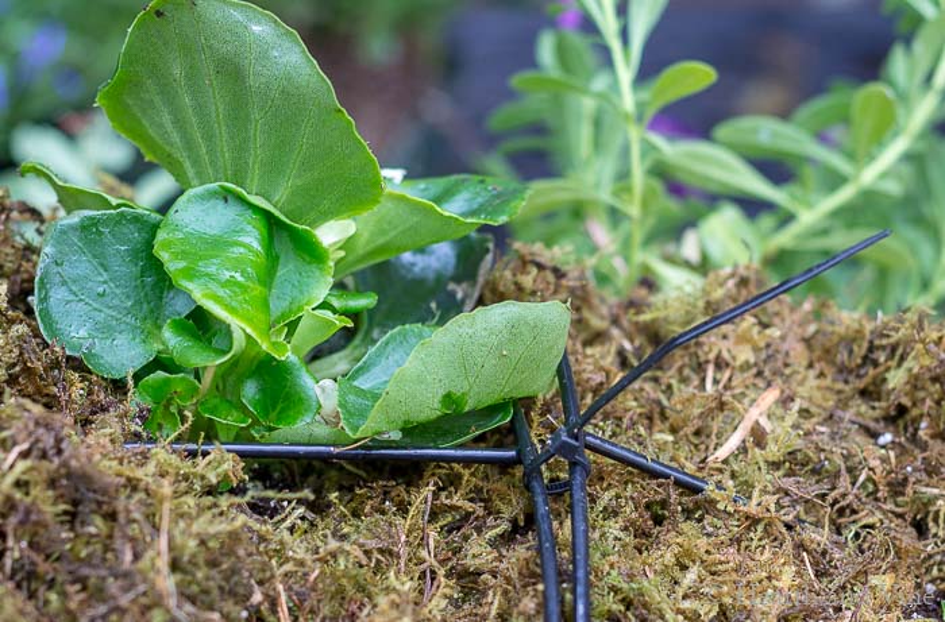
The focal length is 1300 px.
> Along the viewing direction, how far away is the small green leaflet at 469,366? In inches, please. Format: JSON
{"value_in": 10.3}
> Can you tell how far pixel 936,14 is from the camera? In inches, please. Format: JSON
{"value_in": 14.3}
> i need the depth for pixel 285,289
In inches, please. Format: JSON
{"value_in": 10.8}
